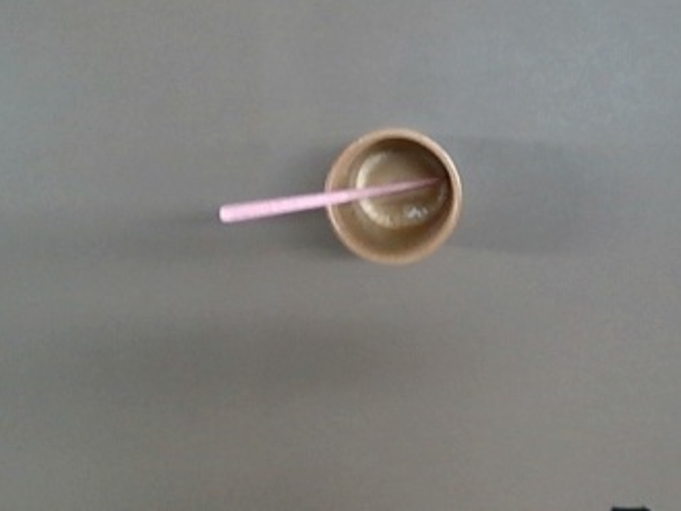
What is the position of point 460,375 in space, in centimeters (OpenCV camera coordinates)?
(9.3, 9.2, 61.3)

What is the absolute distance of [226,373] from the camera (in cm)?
63.7

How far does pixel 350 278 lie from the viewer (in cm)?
61.2

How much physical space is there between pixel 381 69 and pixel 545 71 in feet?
0.391

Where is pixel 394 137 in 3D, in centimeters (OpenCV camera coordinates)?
(3.4, -7.2, 49.0)

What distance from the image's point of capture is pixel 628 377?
0.594 meters

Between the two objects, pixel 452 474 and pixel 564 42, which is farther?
pixel 452 474

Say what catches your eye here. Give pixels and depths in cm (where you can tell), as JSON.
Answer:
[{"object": "pale pink chopstick", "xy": [303, 205]}, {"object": "orange-brown cup", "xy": [394, 205], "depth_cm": 58.6}]

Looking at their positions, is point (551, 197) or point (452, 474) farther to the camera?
point (452, 474)

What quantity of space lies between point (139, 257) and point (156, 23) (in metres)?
0.176

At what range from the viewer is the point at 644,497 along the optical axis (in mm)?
606

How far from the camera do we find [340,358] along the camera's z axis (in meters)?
0.623

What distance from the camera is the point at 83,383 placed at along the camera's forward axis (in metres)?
0.654

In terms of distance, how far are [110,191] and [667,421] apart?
0.460m

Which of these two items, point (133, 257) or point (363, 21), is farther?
point (133, 257)

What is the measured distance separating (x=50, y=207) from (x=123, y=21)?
152mm

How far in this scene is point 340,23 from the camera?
1.909 ft

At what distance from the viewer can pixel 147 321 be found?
639 mm
